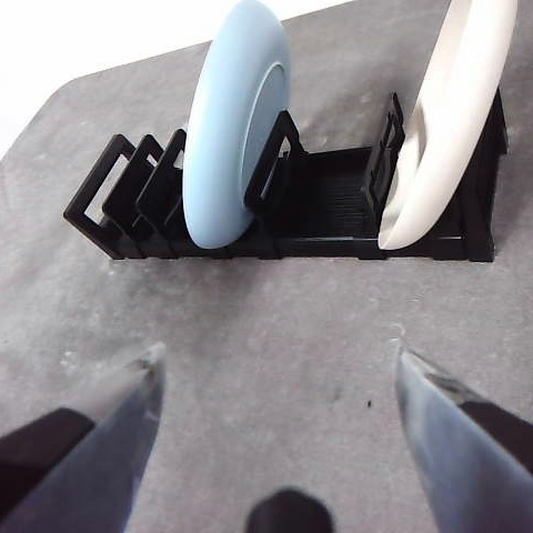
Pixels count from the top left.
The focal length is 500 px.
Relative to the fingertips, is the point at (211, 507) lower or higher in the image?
lower
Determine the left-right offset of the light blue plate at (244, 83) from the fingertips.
0.024 m left
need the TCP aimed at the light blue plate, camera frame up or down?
up
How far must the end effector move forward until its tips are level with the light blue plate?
0.238 m
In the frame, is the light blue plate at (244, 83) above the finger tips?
yes
